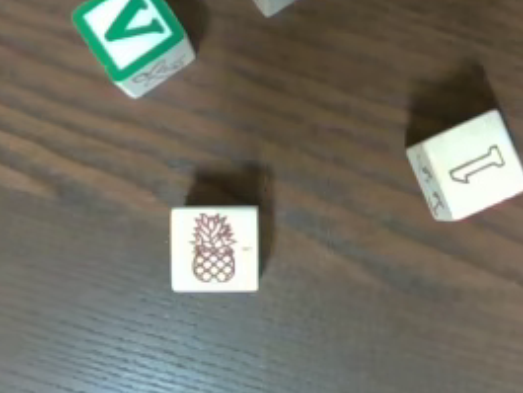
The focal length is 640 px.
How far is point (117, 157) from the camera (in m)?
0.25
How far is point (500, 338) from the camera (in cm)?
25.4
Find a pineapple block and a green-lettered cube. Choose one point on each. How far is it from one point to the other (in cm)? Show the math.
Pineapple block: at (212, 230), depth ~ 22.2 cm
Green-lettered cube: at (129, 26), depth ~ 22.0 cm
Difference in the image plane ~ 7.5 cm
Depth difference = 22.2 - 22.0 = 0.2 cm
Distance = sqrt(difference in the image plane**2 + depth difference**2) = sqrt(7.5**2 + 0.2**2) = 7.5 cm
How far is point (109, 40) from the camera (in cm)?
22.0
